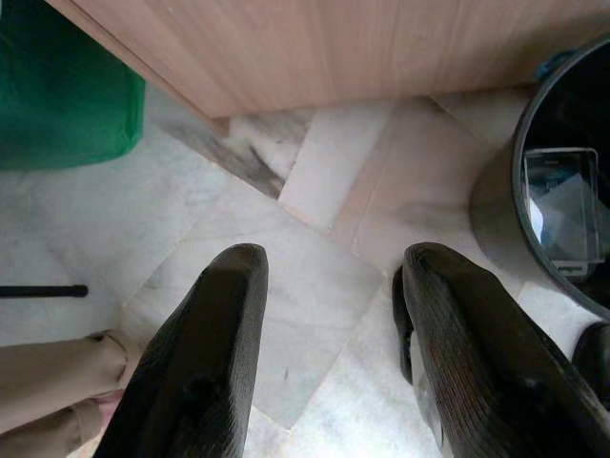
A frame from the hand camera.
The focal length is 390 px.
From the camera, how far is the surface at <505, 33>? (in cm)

42.3 cm.

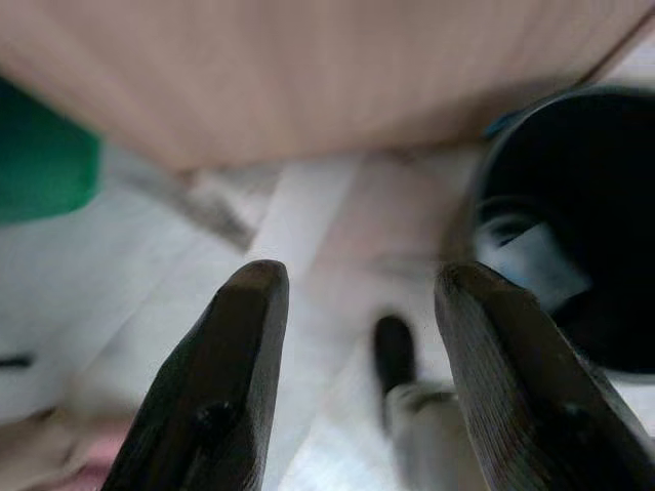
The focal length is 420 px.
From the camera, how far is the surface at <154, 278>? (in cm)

73.1 cm.

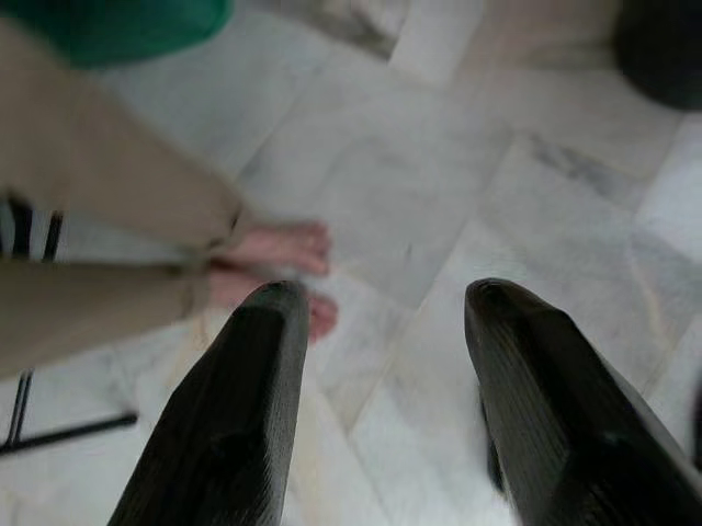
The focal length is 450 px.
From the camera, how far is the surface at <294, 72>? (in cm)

81.5 cm.

